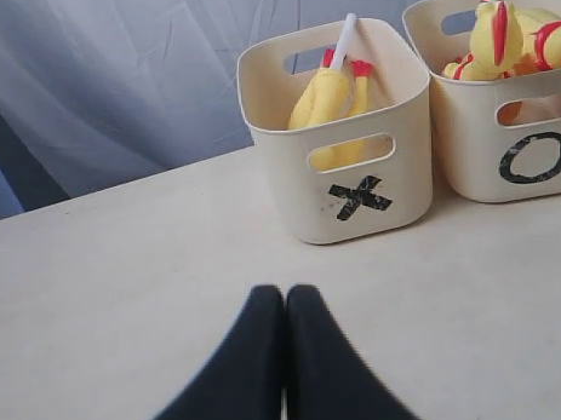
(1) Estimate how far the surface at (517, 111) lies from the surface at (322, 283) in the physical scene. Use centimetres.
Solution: around 23.5cm
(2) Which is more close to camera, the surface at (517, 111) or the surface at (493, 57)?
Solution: the surface at (493, 57)
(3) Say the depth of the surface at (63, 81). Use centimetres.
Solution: around 91.4cm
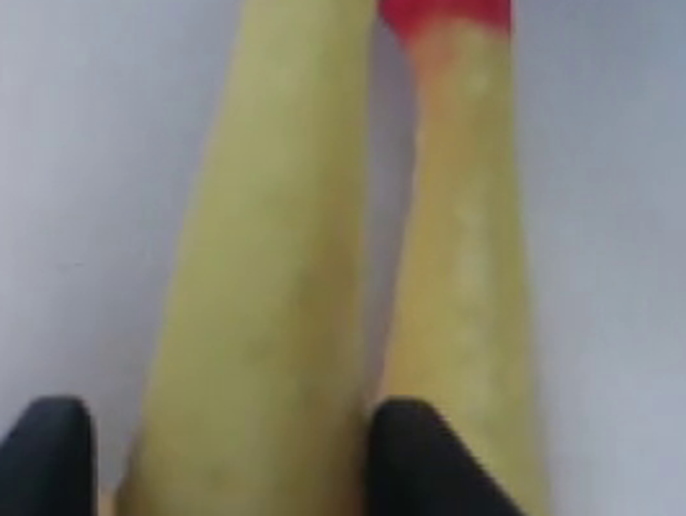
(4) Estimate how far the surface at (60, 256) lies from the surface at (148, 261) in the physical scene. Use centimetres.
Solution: around 1.4cm
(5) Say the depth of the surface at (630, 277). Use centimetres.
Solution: around 18.5cm
